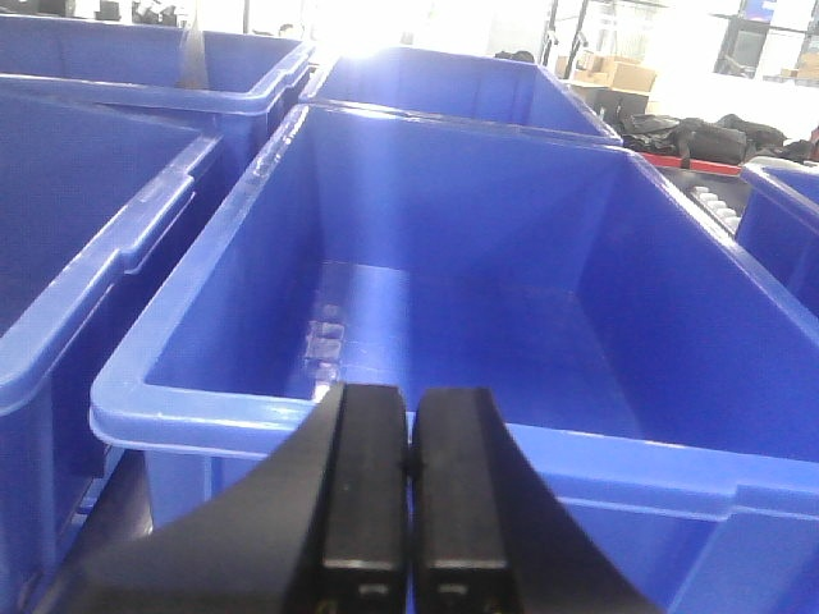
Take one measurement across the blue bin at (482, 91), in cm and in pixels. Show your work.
Physical size ≈ 34.5 cm
Edges: (319, 69), (586, 106)
Apparent size = √((586 - 319)² + (106 - 69)²) = 270 px
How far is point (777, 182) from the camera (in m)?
0.616
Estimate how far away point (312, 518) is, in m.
0.073
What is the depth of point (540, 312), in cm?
66.3
